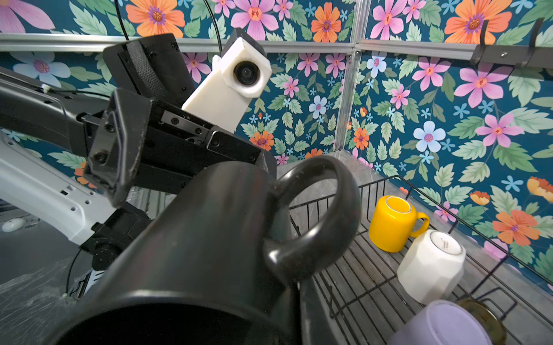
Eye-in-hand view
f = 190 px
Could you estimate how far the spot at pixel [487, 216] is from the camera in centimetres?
The camera is 49.1 cm from the spot at pixel [487, 216].

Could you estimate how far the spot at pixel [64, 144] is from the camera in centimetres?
The camera is 22.2 cm from the spot at pixel [64, 144].

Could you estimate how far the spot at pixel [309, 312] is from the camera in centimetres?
The camera is 6.1 cm from the spot at pixel [309, 312].

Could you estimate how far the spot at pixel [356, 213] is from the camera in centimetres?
The camera is 7.0 cm from the spot at pixel [356, 213].

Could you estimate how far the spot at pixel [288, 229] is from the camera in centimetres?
The camera is 9.8 cm from the spot at pixel [288, 229].

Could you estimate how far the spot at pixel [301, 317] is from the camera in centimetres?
The camera is 6.4 cm from the spot at pixel [301, 317].

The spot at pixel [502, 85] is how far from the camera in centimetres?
About 42.3 cm from the camera.

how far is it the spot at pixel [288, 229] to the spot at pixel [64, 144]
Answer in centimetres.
That's roughly 29.1 cm.

